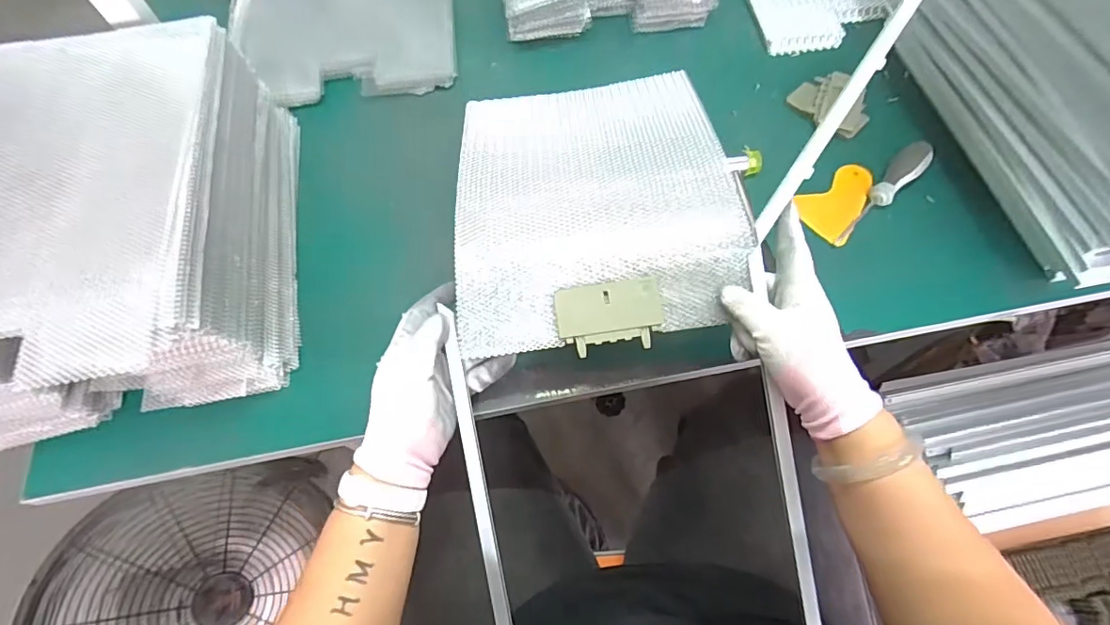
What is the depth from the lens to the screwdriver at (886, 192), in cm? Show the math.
Edges: (833, 243), (932, 147)
True size across the line of sight ≈ 14.2 cm
Size in pixels = sqrt((932 - 833)^2 + (243 - 147)^2) = 138 px
Focal length ≈ 530 px
Depth = focal length * true size / size in pixels = 530 * 14.2 / 138 = 54.5 cm
